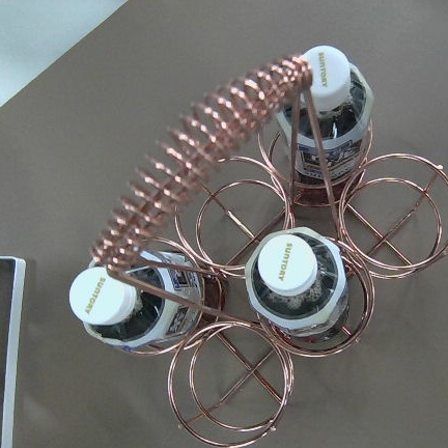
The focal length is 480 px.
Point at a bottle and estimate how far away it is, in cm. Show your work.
Position in the image: (296, 272)
Endpoints: (249, 296), (346, 277)
Size in pixels = sqrt((346 - 249)^2 + (296 - 277)^2) = 99 px
Real size ≈ 6.7 cm
Depth = focal length * real size / size in pixels = 480 * 6.7 / 99 = 32.5 cm
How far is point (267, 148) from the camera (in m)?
0.562
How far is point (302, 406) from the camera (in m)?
0.505
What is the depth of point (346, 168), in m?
0.449
